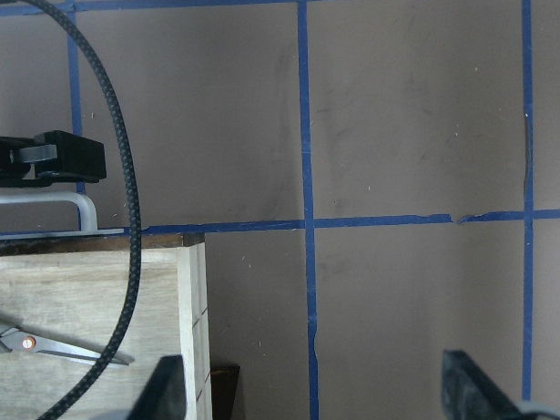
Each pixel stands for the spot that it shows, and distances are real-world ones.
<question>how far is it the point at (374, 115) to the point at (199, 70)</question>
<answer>187 millimeters</answer>
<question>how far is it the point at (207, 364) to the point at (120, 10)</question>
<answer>355 millimeters</answer>
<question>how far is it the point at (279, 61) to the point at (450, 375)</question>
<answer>367 millimeters</answer>
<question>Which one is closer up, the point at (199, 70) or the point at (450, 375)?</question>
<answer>the point at (450, 375)</answer>
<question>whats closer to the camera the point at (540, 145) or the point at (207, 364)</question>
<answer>the point at (207, 364)</answer>
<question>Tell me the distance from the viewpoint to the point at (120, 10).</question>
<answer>429 millimeters</answer>
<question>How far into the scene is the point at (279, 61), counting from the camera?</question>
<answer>435 millimeters</answer>
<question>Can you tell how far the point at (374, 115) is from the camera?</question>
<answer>441 millimeters</answer>
